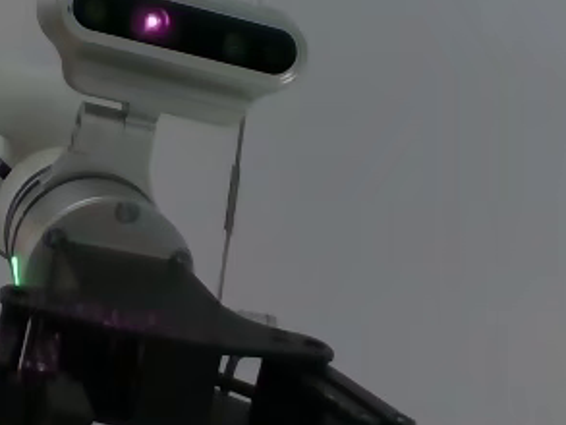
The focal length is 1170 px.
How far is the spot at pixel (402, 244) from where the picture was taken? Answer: The spot at pixel (402, 244) lies at roughly 76.4cm from the camera.
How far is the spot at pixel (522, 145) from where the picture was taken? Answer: The spot at pixel (522, 145) lies at roughly 76.2cm from the camera.
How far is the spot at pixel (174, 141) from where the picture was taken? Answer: The spot at pixel (174, 141) lies at roughly 72.9cm from the camera.
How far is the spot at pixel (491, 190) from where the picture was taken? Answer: The spot at pixel (491, 190) lies at roughly 76.5cm from the camera.
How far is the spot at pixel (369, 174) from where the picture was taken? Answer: The spot at pixel (369, 174) lies at roughly 75.0cm from the camera.
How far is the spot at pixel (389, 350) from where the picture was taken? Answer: The spot at pixel (389, 350) lies at roughly 77.7cm from the camera.
